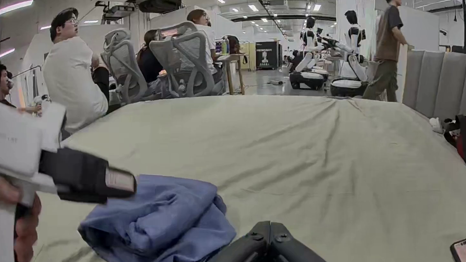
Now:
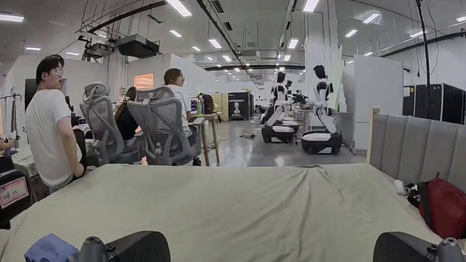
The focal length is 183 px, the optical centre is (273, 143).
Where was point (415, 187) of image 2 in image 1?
[453, 121]
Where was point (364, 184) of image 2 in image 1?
[397, 117]
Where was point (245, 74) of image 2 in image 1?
[273, 24]
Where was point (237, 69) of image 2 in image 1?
[264, 19]
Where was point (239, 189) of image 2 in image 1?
[262, 110]
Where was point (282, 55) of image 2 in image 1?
[311, 5]
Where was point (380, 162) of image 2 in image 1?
[413, 101]
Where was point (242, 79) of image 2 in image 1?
[270, 30]
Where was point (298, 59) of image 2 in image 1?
[329, 10]
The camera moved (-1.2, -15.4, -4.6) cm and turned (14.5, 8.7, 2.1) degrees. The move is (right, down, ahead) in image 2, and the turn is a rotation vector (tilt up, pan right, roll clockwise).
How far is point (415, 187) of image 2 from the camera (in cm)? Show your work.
Same point in image 1: (453, 121)
Lens distortion: too large to triangulate
Depth ≈ 58.3 cm
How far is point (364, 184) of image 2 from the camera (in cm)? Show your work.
Same point in image 1: (397, 117)
Lens distortion: too large to triangulate
Depth ≈ 83.4 cm
